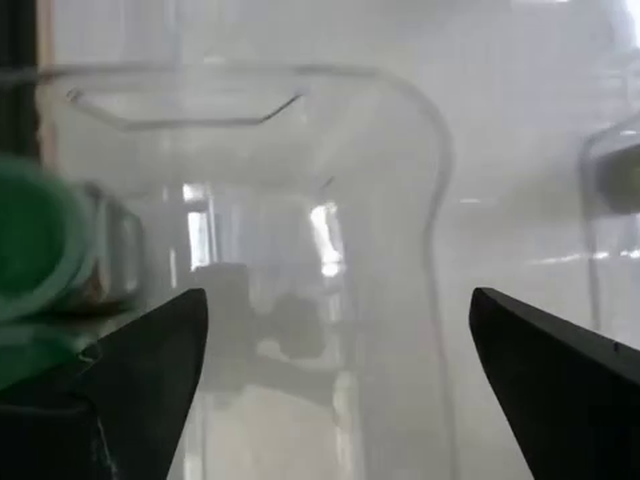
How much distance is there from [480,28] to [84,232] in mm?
282

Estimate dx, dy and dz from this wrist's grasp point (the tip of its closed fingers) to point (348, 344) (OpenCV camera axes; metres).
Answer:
(0.009, 0.041, 0.138)

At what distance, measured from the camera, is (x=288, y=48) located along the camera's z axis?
0.256m

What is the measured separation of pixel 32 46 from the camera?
223 millimetres

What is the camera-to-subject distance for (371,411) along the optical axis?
25.0 cm

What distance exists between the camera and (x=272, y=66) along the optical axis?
25.2 cm

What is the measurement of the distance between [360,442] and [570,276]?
0.170 m

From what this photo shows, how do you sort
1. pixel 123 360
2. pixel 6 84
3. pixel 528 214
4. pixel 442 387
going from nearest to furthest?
1. pixel 123 360
2. pixel 6 84
3. pixel 442 387
4. pixel 528 214

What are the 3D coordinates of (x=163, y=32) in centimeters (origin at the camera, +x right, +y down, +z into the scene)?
(-8.8, -11.6, 23.9)

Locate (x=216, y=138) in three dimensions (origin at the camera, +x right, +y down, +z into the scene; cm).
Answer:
(-5.8, -5.7, 24.0)

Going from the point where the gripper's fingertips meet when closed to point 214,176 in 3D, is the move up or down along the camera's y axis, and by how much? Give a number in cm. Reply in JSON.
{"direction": "up", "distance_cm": 5.3}

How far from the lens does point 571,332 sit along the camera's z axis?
0.081m

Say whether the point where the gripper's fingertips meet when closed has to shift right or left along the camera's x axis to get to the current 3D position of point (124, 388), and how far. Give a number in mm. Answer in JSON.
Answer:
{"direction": "left", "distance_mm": 37}

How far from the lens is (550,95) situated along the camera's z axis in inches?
11.65

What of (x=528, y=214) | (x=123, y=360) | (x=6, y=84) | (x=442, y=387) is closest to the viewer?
(x=123, y=360)

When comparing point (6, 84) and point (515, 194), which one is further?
point (515, 194)

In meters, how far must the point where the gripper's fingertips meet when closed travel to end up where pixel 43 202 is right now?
0.085

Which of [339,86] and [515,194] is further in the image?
[515,194]

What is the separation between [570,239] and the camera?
286 millimetres

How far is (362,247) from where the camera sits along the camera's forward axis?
0.837 feet

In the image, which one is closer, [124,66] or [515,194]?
[124,66]

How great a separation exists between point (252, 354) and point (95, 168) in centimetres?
12.9

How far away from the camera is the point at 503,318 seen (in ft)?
0.304

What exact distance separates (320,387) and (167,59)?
201 millimetres

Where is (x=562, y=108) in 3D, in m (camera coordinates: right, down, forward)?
(0.164, -0.089, 0.297)

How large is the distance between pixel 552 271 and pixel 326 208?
0.154 meters

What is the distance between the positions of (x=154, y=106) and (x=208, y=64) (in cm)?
3.9
